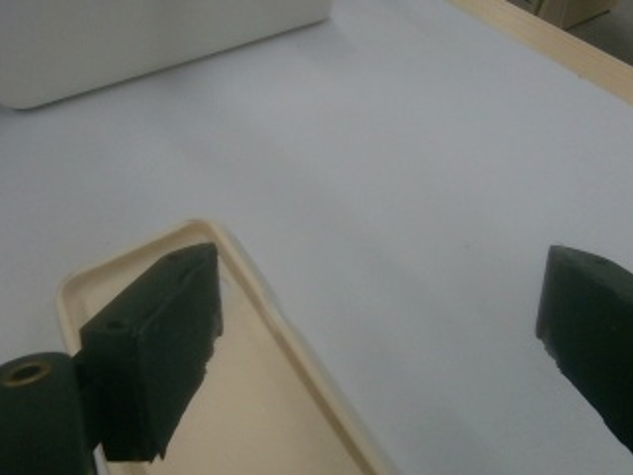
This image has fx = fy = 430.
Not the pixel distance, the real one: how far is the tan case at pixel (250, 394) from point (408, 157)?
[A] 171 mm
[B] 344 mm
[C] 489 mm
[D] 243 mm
A
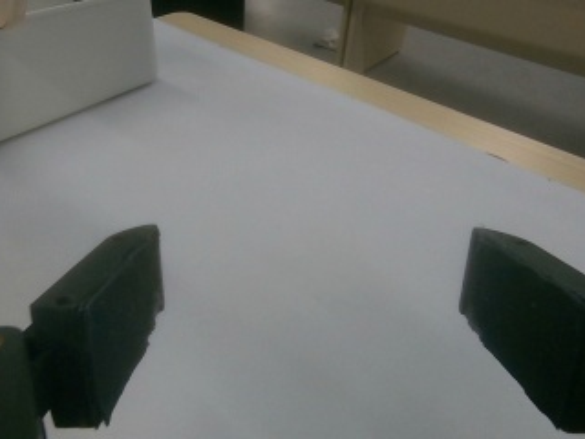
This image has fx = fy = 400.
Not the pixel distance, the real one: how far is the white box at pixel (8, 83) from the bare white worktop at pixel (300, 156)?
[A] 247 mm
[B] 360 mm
A
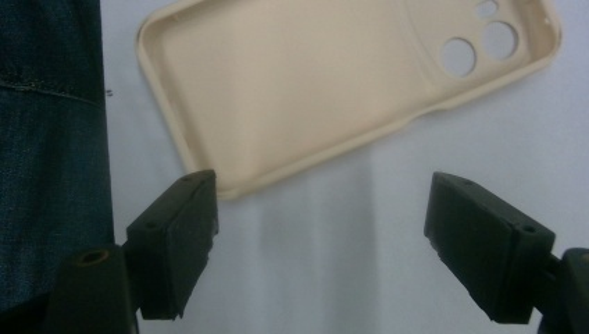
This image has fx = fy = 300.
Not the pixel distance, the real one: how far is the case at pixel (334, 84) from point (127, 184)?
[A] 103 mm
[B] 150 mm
A
